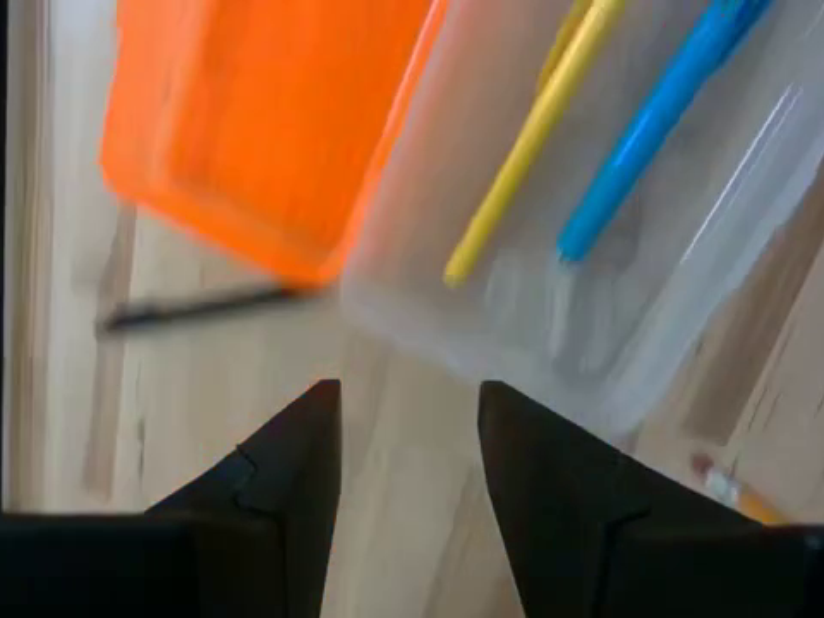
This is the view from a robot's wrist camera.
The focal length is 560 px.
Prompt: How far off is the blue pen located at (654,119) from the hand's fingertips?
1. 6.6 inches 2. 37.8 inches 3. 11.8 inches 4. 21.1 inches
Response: 1.

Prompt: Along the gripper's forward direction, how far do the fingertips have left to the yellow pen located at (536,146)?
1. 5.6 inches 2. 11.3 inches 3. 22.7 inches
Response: 1.

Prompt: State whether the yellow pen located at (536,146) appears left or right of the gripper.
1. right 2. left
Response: 1.

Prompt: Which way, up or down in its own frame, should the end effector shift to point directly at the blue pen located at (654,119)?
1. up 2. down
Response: 1.

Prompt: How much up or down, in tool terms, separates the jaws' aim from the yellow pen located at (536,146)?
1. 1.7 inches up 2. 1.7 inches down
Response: 1.

